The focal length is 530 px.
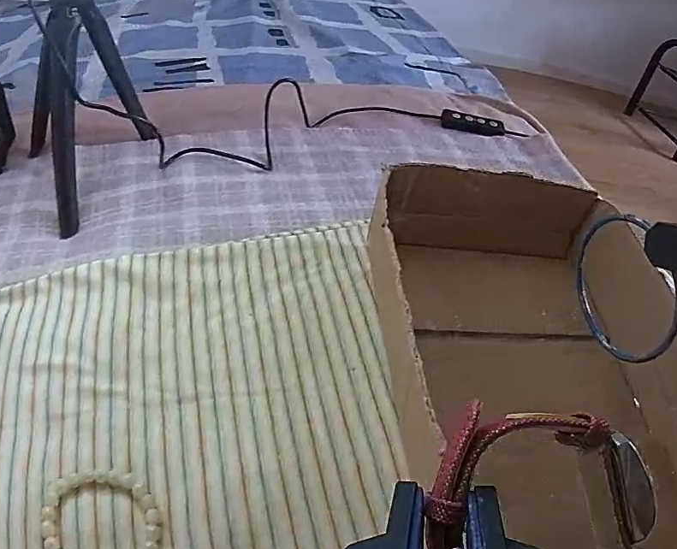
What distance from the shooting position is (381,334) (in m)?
0.298

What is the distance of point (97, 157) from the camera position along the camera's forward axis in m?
0.409

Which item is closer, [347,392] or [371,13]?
[347,392]

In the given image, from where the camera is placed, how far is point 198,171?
0.405 metres

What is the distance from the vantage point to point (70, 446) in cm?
22.7

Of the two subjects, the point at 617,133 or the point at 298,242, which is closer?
the point at 298,242

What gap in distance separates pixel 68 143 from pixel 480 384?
321mm

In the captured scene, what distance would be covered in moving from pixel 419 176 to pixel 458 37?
1.567m

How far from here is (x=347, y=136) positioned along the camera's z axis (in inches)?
18.60

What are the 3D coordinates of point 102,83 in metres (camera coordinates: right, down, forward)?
(-0.287, -0.234, 0.557)

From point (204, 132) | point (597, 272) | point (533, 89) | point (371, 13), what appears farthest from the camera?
point (533, 89)

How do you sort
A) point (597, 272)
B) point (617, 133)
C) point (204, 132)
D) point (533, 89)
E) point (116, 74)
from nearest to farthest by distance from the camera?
point (597, 272) → point (116, 74) → point (204, 132) → point (617, 133) → point (533, 89)

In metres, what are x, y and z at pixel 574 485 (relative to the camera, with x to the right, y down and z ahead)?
(0.122, 0.109, 0.239)

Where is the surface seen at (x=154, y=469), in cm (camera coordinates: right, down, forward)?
(-9.0, 8.6, 22.6)

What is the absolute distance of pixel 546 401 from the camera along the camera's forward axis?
0.276 m

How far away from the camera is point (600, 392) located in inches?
11.24

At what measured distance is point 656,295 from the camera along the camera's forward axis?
0.945ft

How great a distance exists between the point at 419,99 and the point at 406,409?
1.386 ft

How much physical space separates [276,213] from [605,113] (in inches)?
66.72

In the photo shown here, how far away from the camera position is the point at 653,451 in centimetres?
25.5

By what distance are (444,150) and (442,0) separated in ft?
4.416

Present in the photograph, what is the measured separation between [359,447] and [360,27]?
76.5 cm

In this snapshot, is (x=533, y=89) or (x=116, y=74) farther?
(x=533, y=89)
